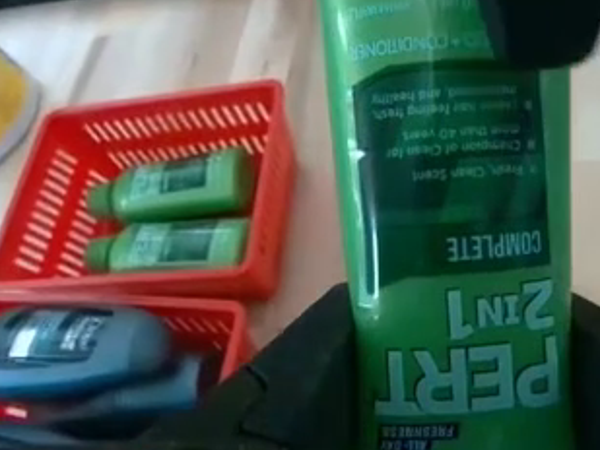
What's the range from the camera to the surface at (164, 140)? -> 36.8 cm
Depth reading at the surface at (142, 352)? -> 27.3 cm
Looking at this photo, what's the depth of the surface at (115, 78)? -> 46.8 cm
